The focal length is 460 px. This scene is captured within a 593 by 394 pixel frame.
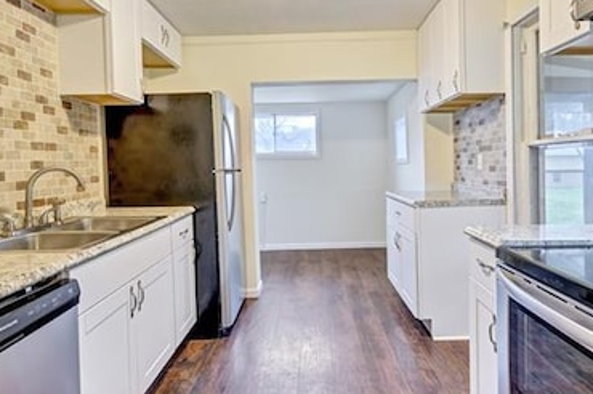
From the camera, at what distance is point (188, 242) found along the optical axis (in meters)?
3.07

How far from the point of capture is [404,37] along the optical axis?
3.90 m

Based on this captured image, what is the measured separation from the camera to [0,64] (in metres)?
2.07

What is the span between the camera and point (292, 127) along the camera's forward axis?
253 inches

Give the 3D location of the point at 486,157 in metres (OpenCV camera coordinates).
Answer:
(1.40, -0.29, 3.35)

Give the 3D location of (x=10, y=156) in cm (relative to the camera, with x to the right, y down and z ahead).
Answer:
(-130, -19, 214)

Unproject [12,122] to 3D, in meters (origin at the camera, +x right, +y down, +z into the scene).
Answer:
(-1.31, -0.35, 2.15)

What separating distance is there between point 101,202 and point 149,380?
125cm

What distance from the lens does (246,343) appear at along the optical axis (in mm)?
3124

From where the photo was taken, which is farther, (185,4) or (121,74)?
(185,4)

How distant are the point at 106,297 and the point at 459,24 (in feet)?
8.46

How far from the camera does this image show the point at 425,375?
256cm

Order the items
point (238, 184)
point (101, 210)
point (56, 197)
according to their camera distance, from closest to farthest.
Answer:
point (56, 197)
point (101, 210)
point (238, 184)

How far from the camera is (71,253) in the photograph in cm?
157

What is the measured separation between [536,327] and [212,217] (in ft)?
7.48

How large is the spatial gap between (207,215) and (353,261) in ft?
9.01

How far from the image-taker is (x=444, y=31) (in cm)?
314

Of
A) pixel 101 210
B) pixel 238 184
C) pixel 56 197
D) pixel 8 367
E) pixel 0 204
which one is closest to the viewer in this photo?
pixel 8 367

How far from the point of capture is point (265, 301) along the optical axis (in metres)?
4.02

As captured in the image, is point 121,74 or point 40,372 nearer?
point 40,372

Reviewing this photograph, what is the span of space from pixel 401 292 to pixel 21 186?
2671 millimetres

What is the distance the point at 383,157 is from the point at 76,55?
459 centimetres

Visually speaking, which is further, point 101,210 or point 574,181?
point 101,210
